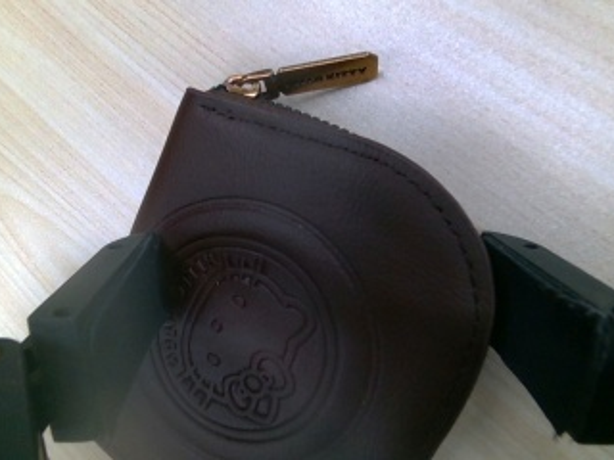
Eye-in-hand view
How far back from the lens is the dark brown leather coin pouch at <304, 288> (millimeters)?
88
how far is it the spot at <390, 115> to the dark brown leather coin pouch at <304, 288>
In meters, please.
0.048
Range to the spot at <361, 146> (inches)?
3.2
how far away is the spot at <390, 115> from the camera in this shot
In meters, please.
0.103
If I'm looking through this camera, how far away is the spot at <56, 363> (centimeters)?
6.2
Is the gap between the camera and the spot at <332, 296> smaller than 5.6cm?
no
